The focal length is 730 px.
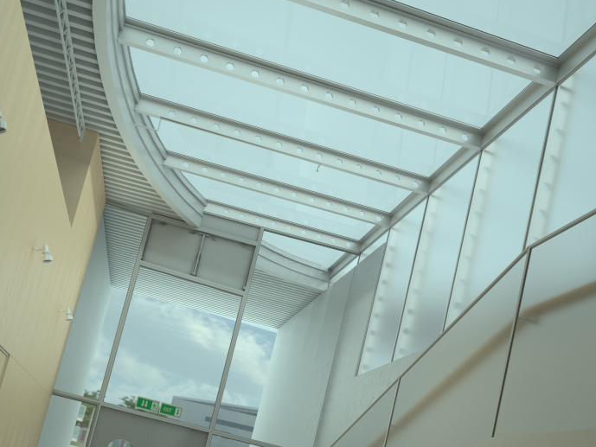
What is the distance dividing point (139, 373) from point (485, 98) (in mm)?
7417

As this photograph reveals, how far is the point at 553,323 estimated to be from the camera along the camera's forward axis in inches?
129

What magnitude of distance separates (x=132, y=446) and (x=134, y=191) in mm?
4348

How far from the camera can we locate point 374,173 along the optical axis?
37.1 ft

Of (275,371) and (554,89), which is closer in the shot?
(554,89)

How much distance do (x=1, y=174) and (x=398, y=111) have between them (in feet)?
16.6

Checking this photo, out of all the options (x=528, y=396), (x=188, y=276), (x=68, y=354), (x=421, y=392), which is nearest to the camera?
(x=528, y=396)

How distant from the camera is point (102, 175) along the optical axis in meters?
12.4

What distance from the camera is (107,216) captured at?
13685mm

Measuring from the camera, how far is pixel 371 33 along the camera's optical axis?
27.7 ft

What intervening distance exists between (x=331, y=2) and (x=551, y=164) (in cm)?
265

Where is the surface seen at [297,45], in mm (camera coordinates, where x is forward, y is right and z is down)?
(8946, 2, -1880)

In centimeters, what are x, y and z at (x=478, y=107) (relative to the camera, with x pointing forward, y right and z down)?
(937, 216, -132)

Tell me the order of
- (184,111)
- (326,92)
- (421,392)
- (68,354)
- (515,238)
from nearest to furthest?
1. (421,392)
2. (515,238)
3. (326,92)
4. (184,111)
5. (68,354)

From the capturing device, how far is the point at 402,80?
9170 millimetres

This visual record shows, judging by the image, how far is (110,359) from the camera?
1284 cm

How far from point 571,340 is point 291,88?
679 centimetres

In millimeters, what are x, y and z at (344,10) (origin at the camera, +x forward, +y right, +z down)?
(7871, 461, -1962)

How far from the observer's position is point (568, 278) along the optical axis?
3.30m

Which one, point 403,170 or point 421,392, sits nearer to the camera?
point 421,392

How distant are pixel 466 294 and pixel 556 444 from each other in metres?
5.84

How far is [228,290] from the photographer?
45.0ft

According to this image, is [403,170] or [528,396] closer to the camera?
[528,396]
